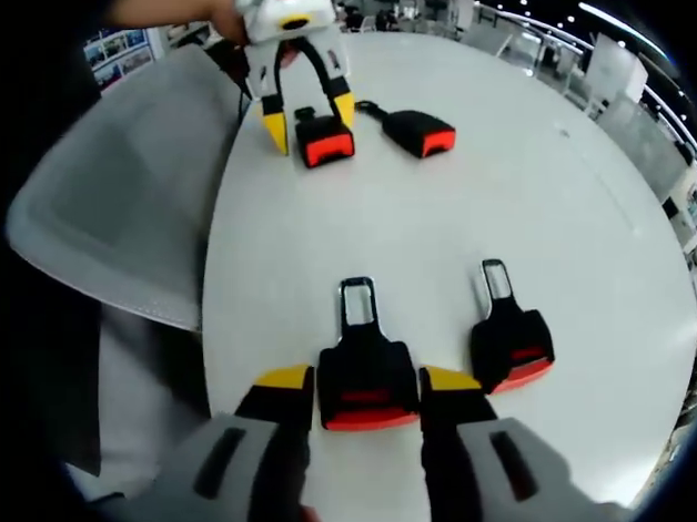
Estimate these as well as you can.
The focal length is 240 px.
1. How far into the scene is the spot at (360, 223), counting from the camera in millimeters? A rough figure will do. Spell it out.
one hundred seventy-seven millimetres
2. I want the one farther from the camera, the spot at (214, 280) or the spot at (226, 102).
the spot at (226, 102)
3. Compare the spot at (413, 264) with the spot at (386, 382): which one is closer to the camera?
the spot at (386, 382)
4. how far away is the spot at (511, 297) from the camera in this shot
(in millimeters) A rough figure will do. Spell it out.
one hundred twenty-six millimetres
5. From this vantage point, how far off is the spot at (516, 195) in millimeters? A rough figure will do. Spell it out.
one hundred eighty-six millimetres
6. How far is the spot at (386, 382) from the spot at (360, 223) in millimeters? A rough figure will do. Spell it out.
one hundred sixteen millimetres
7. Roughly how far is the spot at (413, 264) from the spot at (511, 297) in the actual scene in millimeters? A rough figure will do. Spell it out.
seventy-three millimetres
